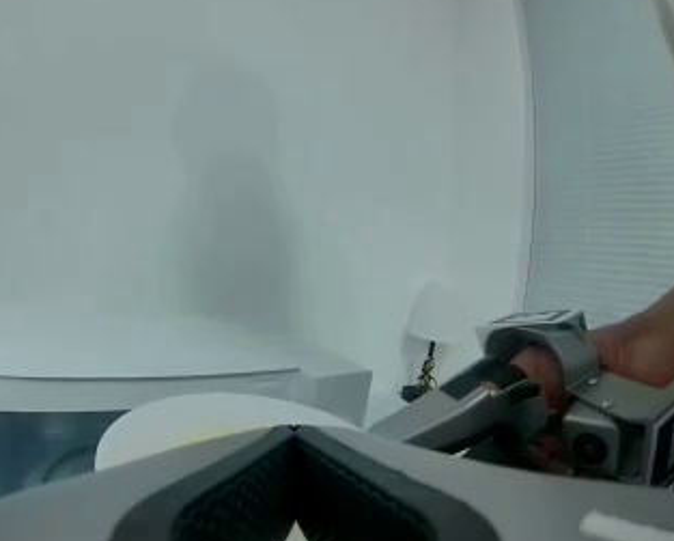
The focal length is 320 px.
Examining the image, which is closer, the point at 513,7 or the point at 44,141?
the point at 44,141

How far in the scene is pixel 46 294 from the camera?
0.456 m

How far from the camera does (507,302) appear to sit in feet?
3.025

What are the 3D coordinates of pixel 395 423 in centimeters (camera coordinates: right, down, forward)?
(3.4, 8.7, 17.6)

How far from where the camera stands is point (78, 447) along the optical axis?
0.371m

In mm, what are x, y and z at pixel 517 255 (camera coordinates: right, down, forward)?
(538, -45, 914)

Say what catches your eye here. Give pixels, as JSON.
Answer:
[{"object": "plate", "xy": [194, 427]}]

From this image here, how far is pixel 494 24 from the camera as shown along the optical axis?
97.5 cm

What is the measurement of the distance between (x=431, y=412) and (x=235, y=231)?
0.595 metres

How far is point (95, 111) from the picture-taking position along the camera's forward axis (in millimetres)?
486

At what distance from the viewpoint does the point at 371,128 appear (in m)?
0.875

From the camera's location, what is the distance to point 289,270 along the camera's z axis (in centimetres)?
76.0

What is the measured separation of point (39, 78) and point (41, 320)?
0.458 metres

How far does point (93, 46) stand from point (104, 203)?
327 millimetres

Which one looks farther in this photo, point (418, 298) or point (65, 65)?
point (418, 298)

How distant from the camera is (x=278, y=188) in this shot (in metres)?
0.728

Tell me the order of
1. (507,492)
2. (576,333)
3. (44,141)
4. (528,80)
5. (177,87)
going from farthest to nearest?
(528,80)
(177,87)
(44,141)
(576,333)
(507,492)

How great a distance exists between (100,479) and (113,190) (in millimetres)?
625
